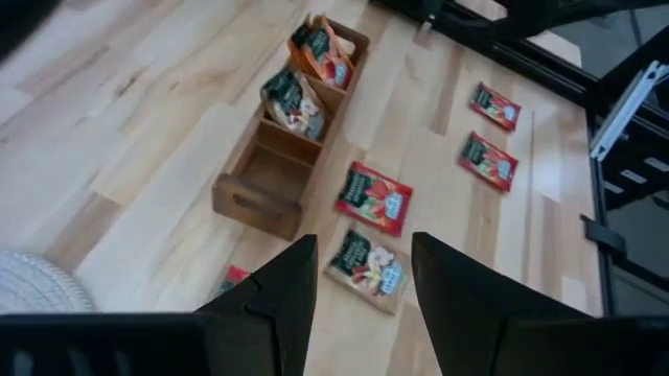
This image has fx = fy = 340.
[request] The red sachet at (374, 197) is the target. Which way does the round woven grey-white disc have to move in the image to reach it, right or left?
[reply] Right
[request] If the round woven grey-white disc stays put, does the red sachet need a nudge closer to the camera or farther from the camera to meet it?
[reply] Closer
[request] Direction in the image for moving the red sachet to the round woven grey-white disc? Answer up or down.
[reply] Down
